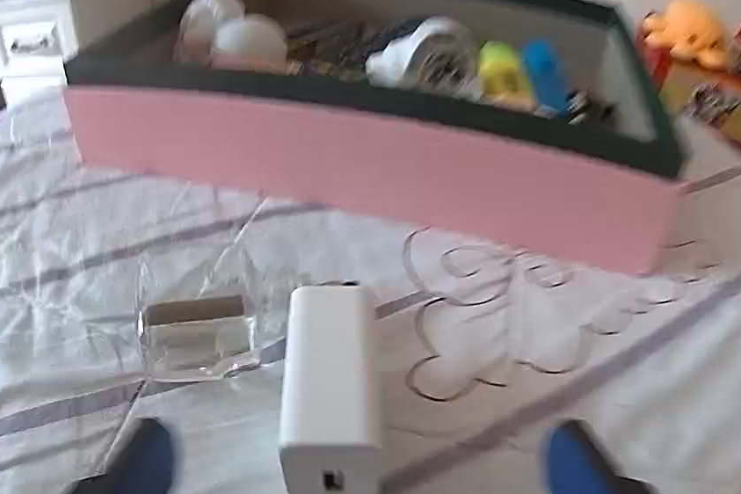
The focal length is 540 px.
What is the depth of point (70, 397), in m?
0.155
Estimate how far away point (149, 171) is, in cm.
24.9
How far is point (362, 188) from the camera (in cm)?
22.0
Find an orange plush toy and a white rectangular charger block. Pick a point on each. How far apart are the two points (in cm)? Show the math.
Orange plush toy: at (691, 29), depth ≈ 87.5 cm
White rectangular charger block: at (329, 407), depth ≈ 11.9 cm
Offset across the image ≈ 89.0 cm
Depth offset = 87.5 − 11.9 = 75.6 cm
Distance = √(offset across the image² + depth offset²) = √(89.0² + 75.6²) = 116.8 cm
